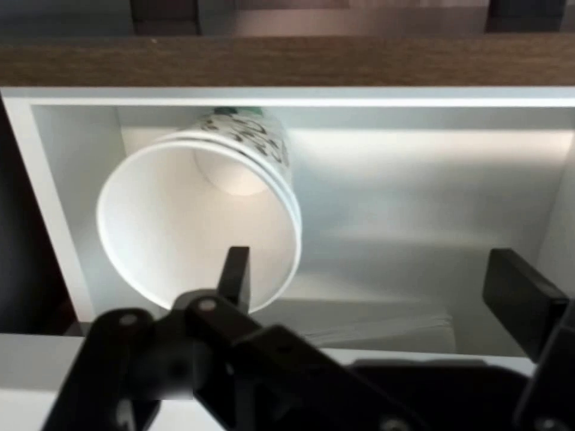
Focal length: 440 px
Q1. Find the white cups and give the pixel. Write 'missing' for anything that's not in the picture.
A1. (197, 216)

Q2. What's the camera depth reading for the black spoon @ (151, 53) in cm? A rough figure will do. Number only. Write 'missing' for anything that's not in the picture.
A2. missing

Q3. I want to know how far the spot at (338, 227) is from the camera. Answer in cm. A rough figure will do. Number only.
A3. 32

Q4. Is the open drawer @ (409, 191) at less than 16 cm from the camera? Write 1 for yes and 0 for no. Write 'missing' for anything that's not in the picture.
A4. 0

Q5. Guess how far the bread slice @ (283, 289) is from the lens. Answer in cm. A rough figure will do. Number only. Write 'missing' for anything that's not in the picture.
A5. missing

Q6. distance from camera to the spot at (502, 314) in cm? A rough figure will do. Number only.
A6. 15

